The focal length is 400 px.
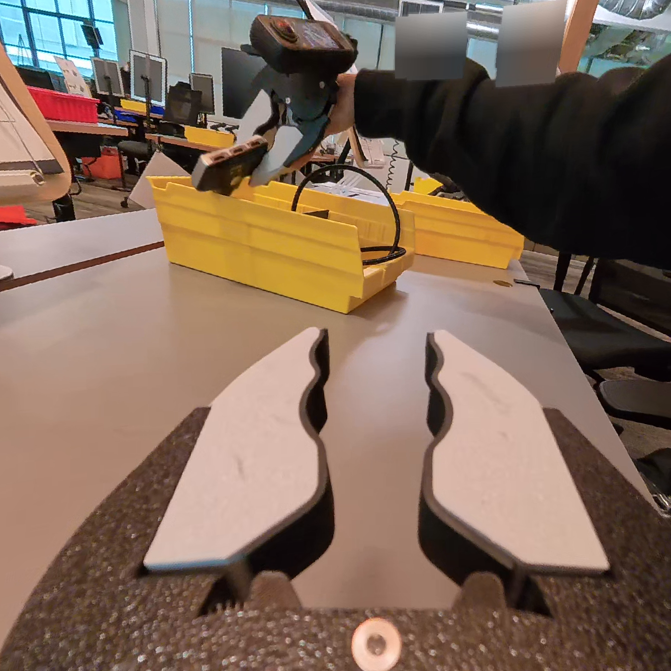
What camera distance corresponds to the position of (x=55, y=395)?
29.2cm

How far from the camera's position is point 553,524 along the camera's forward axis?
61 mm

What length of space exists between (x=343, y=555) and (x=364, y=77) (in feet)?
1.53

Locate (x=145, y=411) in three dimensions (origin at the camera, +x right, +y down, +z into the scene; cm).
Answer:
(-12.6, 5.2, 28.5)

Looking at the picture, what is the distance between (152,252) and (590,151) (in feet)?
1.80

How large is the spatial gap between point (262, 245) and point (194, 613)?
18.36 inches

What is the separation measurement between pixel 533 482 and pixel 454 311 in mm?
488

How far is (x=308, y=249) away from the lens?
47.0cm

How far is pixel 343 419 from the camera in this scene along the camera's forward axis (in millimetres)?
296

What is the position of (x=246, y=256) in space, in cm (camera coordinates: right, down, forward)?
(-10.4, -9.3, 51.5)

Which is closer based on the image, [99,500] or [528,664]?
[528,664]

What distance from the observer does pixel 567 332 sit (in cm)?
112.1

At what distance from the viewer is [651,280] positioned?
1.23 metres

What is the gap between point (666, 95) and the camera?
12.17 inches

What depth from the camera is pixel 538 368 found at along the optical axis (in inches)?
15.98

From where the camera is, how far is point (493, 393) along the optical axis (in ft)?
0.30

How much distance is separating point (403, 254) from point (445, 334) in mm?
429

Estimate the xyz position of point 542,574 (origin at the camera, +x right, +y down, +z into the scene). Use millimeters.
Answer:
(31, 36, 55)

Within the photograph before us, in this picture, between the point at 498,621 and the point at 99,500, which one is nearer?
the point at 498,621

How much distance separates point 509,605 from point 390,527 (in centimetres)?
16.2
